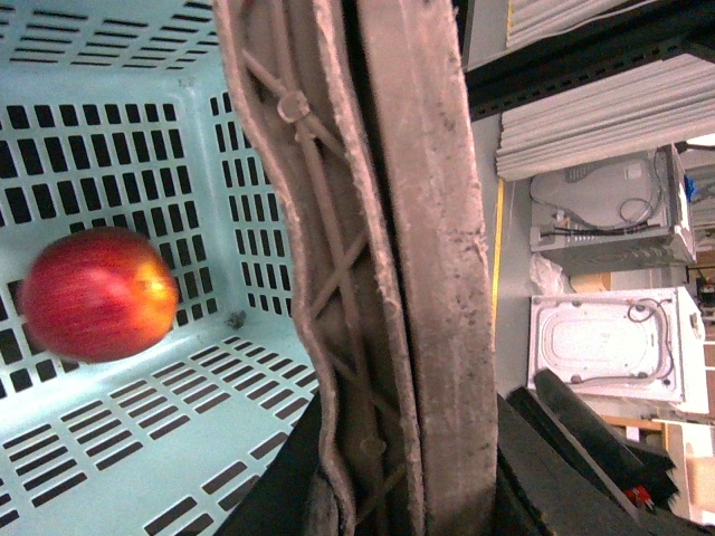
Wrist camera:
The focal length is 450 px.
estimated depth of pixel column 520, row 472: 7 centimetres.
viewer distance to pixel column 70, row 152: 28 centimetres.
pixel column 149, row 328 to pixel column 162, row 398 straight line: 7 centimetres.
